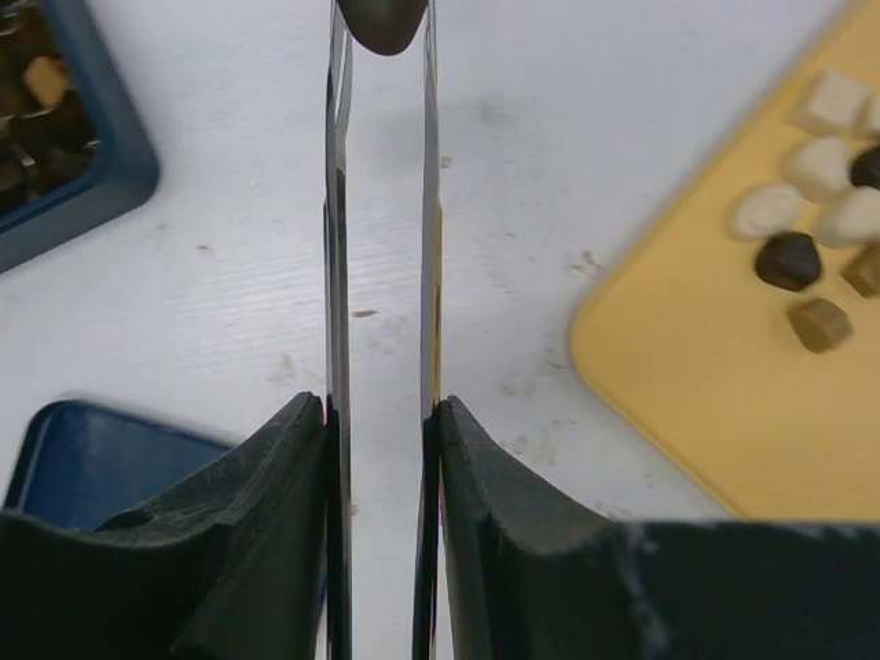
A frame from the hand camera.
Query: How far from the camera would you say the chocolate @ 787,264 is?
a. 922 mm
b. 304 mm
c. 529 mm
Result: b.
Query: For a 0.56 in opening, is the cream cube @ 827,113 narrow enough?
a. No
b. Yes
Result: a.
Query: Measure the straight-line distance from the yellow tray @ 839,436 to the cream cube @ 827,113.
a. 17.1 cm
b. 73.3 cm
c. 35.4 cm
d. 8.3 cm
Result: a.
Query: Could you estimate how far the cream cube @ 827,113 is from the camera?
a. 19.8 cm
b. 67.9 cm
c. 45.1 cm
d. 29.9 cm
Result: d.
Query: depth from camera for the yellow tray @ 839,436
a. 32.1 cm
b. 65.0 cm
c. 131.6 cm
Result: a.
